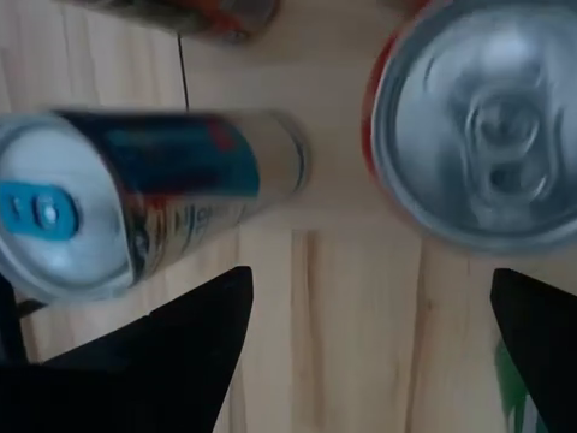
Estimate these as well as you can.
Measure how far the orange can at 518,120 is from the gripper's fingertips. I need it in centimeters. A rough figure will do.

6

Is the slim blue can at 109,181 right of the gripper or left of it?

left

